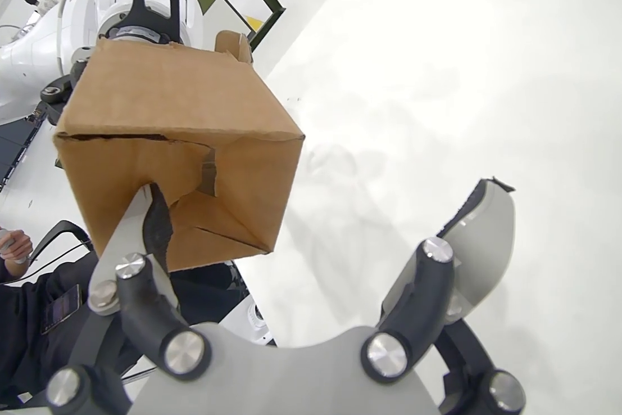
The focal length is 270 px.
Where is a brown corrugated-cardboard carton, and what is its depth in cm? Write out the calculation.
Pixel: (189, 120)
Edges: (60, 159), (302, 144)
Span in pixels = √((302 − 60)² + (159 − 144)²) = 242 px
Physical span ≈ 8.4 cm
Distance from the camera = focal length × physical span ÷ span in pixels = 270 × 8.4 ÷ 242 = 9.4 cm
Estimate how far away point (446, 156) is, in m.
0.28
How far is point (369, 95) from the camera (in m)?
0.37
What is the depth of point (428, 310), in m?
0.06
